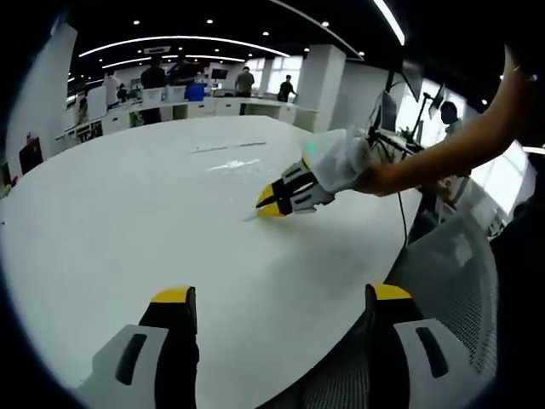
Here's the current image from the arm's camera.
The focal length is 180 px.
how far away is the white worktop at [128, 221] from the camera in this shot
About 23.7 cm from the camera.
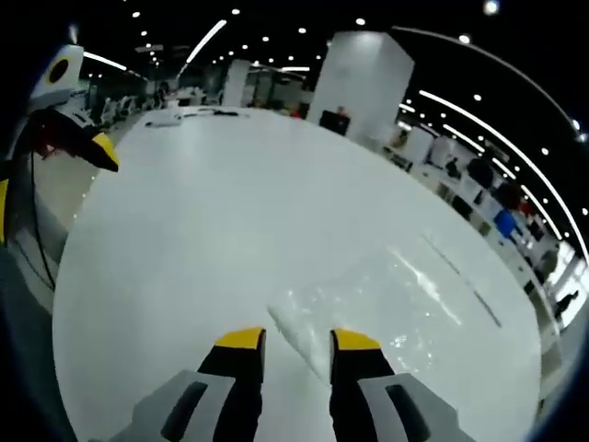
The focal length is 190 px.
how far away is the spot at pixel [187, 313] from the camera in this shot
About 12.9 cm from the camera.
